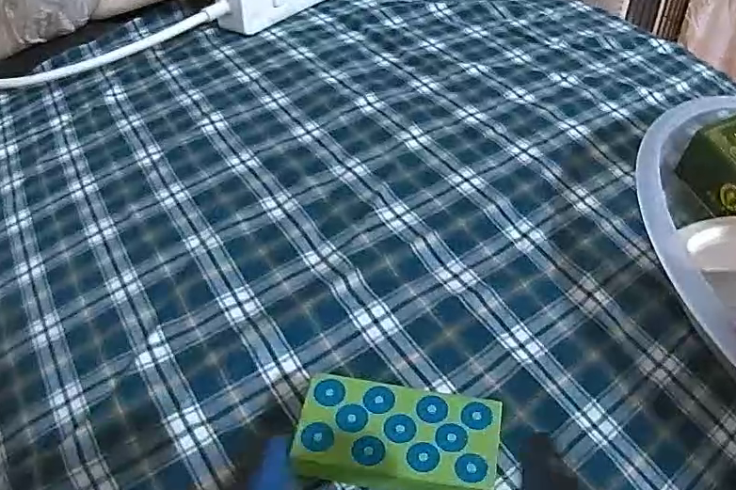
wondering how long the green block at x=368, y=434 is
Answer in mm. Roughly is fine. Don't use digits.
fifty-nine millimetres
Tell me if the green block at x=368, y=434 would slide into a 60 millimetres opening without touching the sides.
yep
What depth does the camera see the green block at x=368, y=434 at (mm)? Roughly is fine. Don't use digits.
one hundred sixty-seven millimetres
